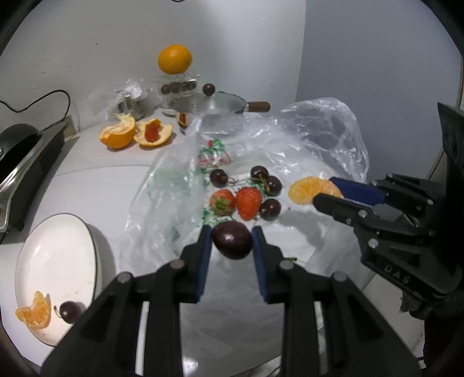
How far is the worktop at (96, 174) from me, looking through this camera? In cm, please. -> 27.6 centimeters
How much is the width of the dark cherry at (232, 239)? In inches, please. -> 0.9 inches
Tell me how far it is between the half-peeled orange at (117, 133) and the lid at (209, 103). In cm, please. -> 21.7 centimeters
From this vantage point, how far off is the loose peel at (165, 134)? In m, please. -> 0.350 meters
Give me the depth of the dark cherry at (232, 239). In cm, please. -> 10.6 centimeters
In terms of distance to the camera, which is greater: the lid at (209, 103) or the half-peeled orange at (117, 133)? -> The lid
